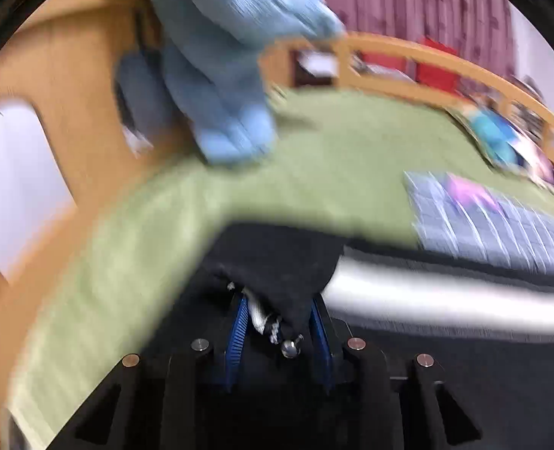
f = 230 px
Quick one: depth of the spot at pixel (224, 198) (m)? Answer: ~0.272 meters
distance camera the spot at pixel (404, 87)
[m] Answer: ~0.608 meters
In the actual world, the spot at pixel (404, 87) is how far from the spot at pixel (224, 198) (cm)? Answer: ~74.2 centimeters
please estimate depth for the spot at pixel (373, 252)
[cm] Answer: ~18.6 centimeters
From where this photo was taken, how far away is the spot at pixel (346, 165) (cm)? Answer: ~32.8 centimeters
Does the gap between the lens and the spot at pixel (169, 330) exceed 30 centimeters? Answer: No
